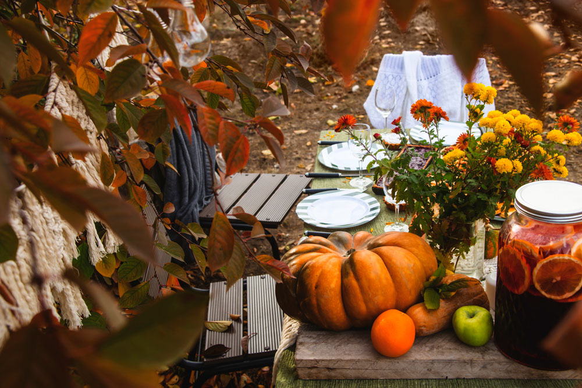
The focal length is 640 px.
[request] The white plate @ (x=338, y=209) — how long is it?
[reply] 0.23 m
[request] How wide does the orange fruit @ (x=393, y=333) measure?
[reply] 0.08 m
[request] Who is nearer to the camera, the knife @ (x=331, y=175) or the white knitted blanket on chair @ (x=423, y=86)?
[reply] The knife
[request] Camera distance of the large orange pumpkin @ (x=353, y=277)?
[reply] 1.20 m
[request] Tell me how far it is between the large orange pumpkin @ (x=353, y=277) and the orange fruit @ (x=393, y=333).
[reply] 0.13 m
